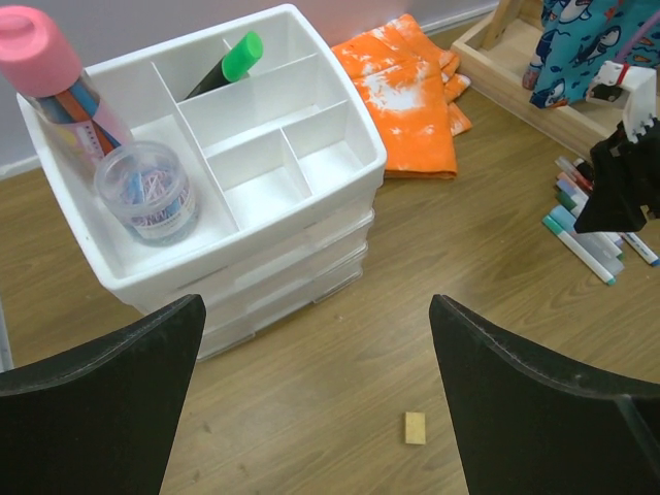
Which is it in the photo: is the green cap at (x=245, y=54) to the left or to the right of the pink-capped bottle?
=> Right.
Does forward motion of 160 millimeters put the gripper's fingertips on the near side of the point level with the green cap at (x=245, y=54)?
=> Yes.
